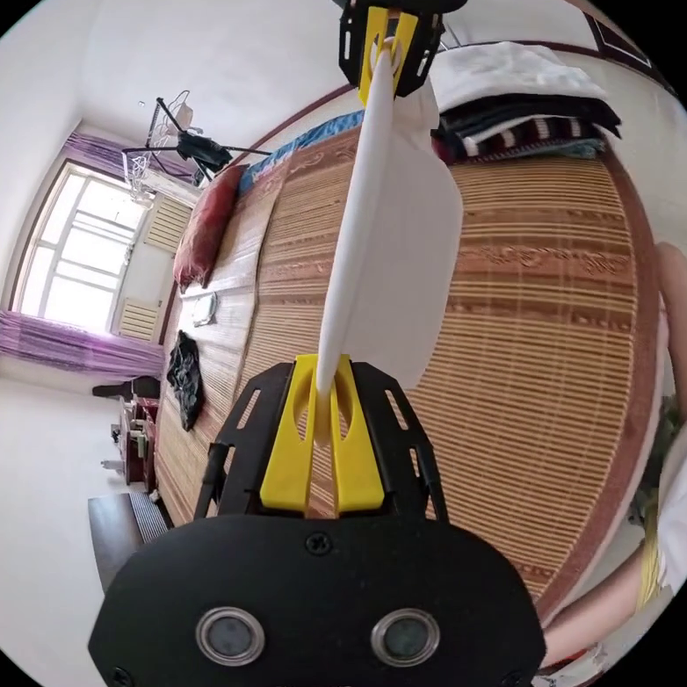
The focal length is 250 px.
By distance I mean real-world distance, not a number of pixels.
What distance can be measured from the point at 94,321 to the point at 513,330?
17.665 ft

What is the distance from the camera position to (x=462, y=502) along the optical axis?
430 millimetres

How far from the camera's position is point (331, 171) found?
0.838m

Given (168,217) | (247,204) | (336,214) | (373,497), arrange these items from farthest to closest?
(168,217) → (247,204) → (336,214) → (373,497)

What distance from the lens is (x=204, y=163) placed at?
7.508ft

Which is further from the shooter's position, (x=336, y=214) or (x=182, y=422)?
(x=182, y=422)

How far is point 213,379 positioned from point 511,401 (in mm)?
1193

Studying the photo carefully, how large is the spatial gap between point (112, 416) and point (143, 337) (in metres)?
1.571

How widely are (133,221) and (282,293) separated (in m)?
4.687

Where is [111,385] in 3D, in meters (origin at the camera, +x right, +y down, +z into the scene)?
(-4.124, 0.705, 3.159)

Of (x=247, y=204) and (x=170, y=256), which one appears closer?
(x=247, y=204)

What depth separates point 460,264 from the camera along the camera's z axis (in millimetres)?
534

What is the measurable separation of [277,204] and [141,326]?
13.867 ft

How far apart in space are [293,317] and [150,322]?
439.4 centimetres

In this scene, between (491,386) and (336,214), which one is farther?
(336,214)

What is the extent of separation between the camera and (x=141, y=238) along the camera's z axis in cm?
329.4

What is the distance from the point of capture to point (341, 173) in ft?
2.642

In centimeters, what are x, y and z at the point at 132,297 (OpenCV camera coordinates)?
(-373.1, -88.3, 338.5)

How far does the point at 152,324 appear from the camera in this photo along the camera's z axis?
12.166ft

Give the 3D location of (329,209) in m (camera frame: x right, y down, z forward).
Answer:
(-0.043, -0.472, 0.807)

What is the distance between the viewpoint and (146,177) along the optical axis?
7.396ft

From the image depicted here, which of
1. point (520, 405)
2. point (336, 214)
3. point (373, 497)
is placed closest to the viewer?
point (373, 497)

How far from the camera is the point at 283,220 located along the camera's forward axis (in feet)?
3.130
